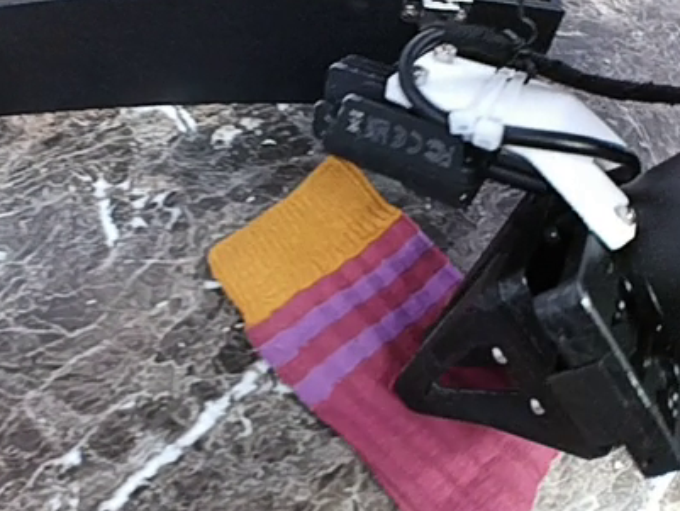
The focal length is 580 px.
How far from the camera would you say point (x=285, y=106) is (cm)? 29.7 cm
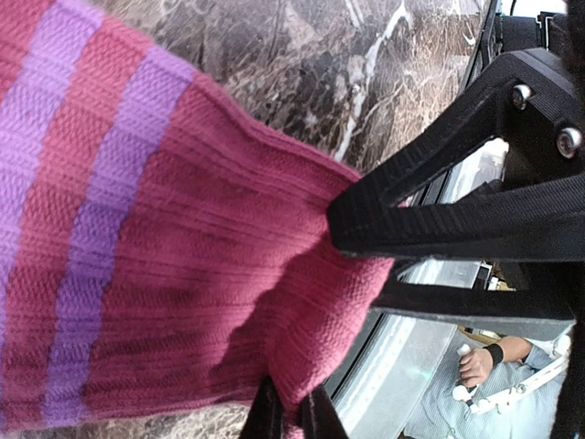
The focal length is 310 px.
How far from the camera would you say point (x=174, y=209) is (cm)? 6.5 cm
